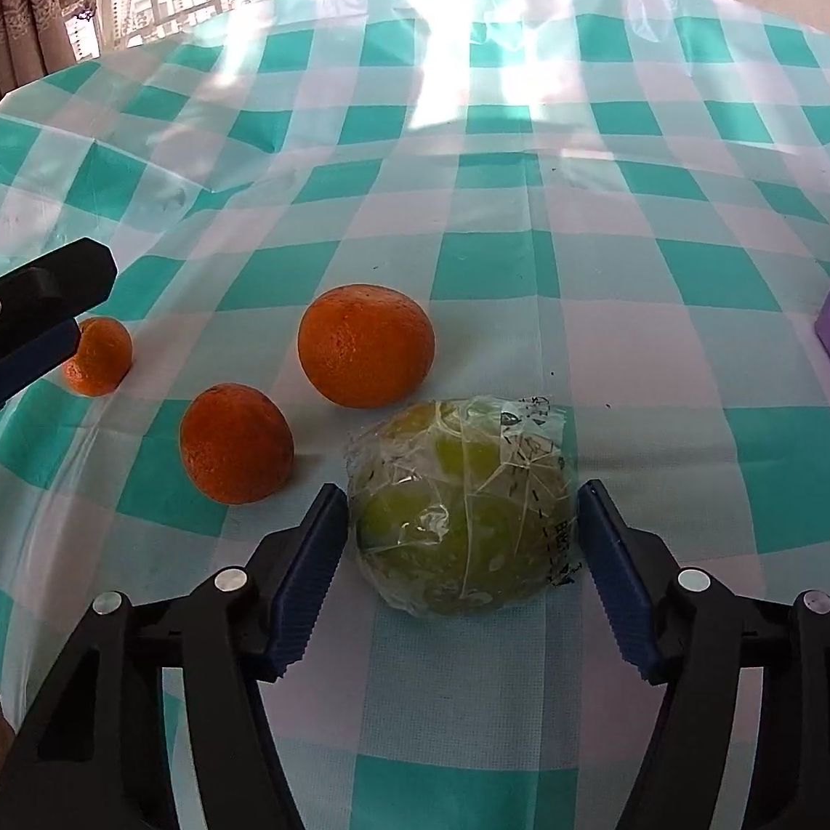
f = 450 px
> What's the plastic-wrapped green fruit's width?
5.3 cm
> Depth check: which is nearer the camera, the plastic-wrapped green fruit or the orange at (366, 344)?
The plastic-wrapped green fruit
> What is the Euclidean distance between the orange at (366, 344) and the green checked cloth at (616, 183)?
22.0 cm
